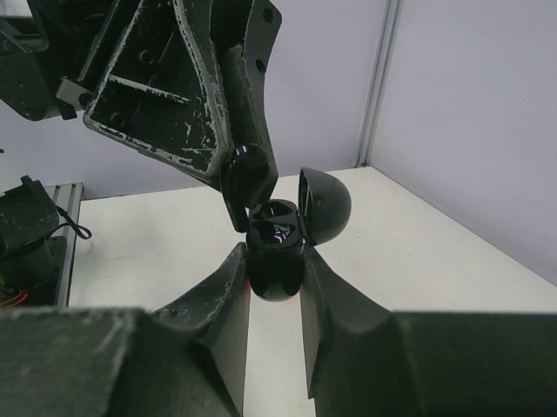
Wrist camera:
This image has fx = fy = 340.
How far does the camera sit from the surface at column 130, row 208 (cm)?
The camera is 64.9 centimeters from the surface at column 130, row 208.
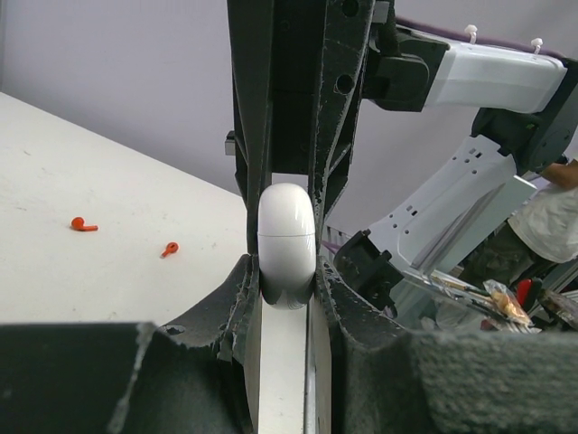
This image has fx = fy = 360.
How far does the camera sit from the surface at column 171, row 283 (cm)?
The camera is 46.5 centimeters from the surface at column 171, row 283.
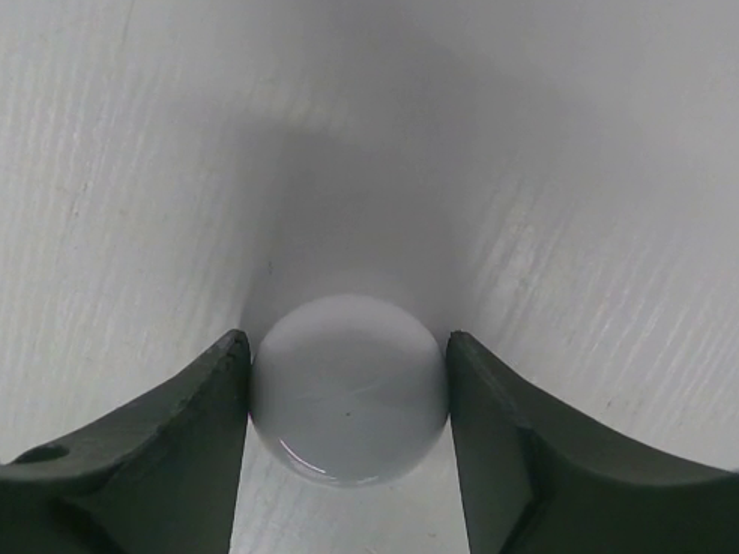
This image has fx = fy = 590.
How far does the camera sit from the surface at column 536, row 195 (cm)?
The camera is 14.1 centimeters from the surface at column 536, row 195.
